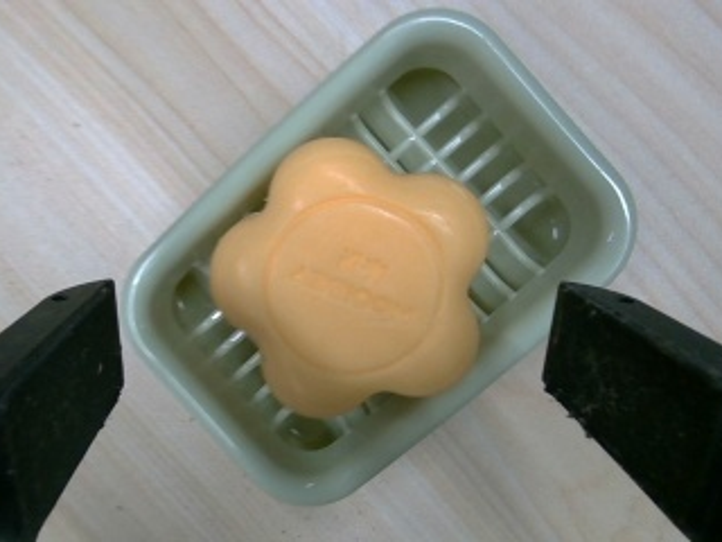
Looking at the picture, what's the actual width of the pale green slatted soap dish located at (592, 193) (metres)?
0.086 m
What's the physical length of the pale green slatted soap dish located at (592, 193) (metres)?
0.121 m
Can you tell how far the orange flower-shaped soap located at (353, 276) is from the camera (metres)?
0.104 m
